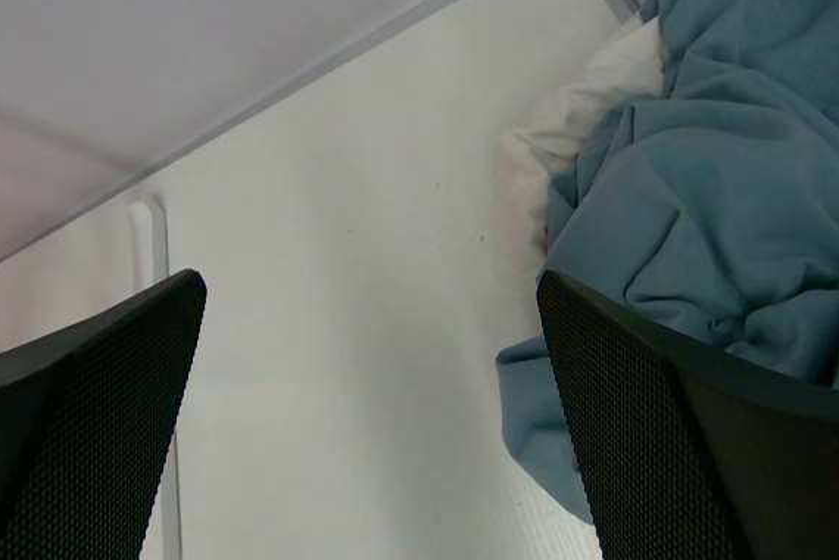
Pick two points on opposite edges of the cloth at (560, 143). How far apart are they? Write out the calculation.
Actual size ~ 15.7 cm
Edges: (502, 225), (645, 24)
Apparent size = sqrt((645 - 502)**2 + (225 - 24)**2) = 247 px
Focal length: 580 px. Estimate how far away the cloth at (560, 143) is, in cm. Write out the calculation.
Depth = focal length * actual size / apparent size = 580 * 15.7 / 247 = 36.9 cm
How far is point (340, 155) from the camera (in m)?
0.556
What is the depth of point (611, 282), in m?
0.274
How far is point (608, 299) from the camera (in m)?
0.121
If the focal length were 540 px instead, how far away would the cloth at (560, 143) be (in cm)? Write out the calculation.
Depth = focal length * actual size / apparent size = 540 * 15.7 / 247 = 34.3 cm
